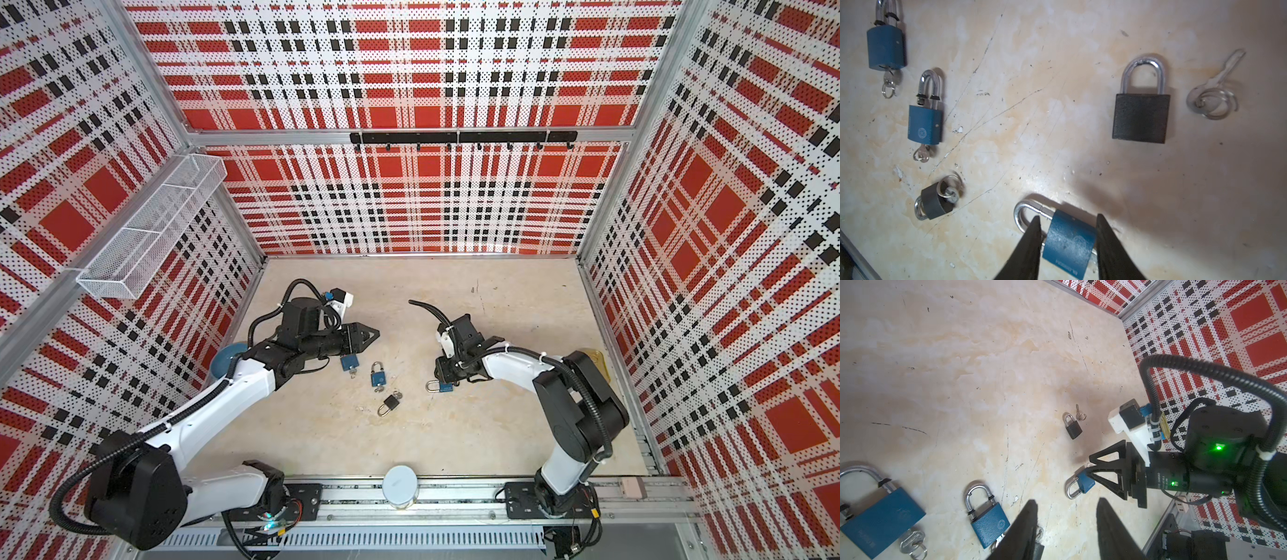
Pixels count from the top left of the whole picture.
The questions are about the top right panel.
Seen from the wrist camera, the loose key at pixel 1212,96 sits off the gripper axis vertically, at 6.5 cm up.
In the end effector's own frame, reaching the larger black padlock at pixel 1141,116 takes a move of 4.8 cm to the right, 5.4 cm up and 3.0 cm forward.
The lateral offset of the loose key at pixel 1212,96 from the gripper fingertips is 9.0 cm to the right.
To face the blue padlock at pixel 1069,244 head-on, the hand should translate 0.3 cm to the right and 3.1 cm down.
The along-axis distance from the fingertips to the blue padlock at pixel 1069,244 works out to 0.8 cm.
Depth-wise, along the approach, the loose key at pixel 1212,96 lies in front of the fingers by 3.2 cm.
